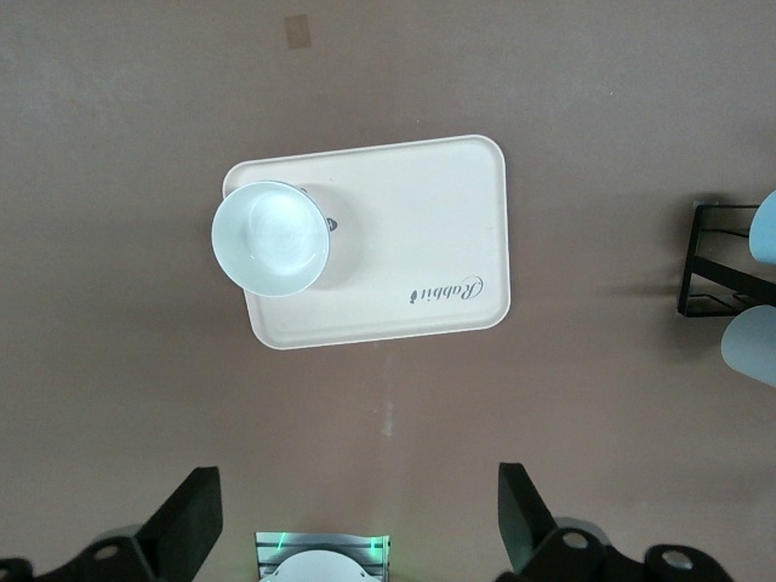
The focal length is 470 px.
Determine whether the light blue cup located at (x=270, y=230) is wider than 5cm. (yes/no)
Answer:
yes
